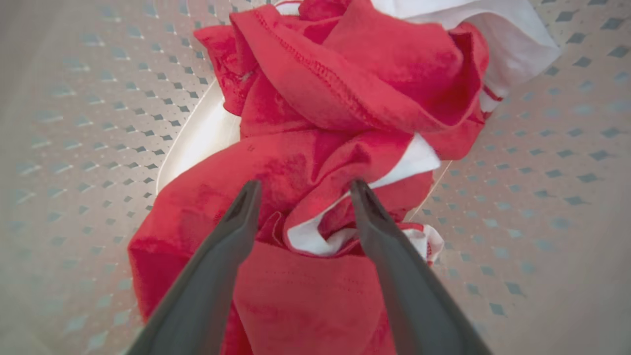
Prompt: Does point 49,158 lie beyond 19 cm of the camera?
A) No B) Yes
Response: A) No

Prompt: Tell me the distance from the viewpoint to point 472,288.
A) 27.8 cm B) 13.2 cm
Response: B) 13.2 cm

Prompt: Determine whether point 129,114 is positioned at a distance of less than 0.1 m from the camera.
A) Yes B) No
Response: B) No

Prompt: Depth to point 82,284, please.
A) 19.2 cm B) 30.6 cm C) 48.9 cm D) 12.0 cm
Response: D) 12.0 cm

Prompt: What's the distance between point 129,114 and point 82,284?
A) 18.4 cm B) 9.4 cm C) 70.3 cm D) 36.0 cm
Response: B) 9.4 cm

